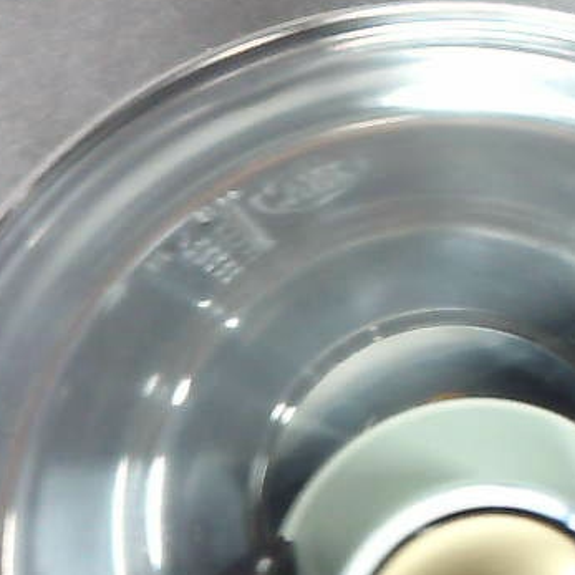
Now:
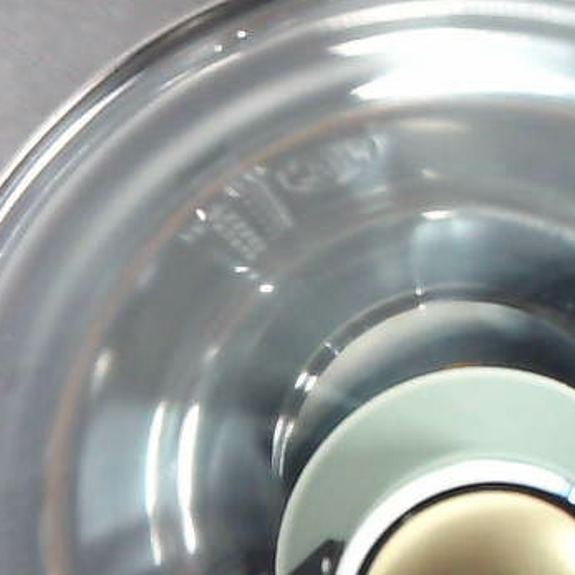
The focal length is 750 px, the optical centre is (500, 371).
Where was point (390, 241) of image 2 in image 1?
[376, 261]
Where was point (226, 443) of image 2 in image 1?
[198, 483]
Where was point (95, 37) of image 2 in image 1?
[63, 38]
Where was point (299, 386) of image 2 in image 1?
[276, 418]
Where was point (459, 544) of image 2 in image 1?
moved
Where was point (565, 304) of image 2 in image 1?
[560, 329]
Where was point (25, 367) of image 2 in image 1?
out of view
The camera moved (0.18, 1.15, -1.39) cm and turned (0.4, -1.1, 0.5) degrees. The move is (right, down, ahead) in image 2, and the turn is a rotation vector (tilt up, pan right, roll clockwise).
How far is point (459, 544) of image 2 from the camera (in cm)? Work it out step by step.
Same point in image 1: it moved, so can't triangulate
Depth by eye ≈ 10.8 cm
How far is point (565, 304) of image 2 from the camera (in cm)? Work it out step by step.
Same point in image 1: (560, 329)
Lens distortion: small
With the camera's turn undone = (560, 329) rotated by (-0.4, 1.1, -0.5) degrees = (574, 334)
Shift in y = 334 − 304 = 30 px
Pixels from centre = 334 − 371 = -37 px
Depth = (focal length × move down − pixels from centre × move ahead) ÷ shift = (750 × 1.15 − (-37) × (-1.39)) ÷ 30 = (862.5 − 51.43) ÷ 30 = 811.07 ÷ 30 = 27.0 cm
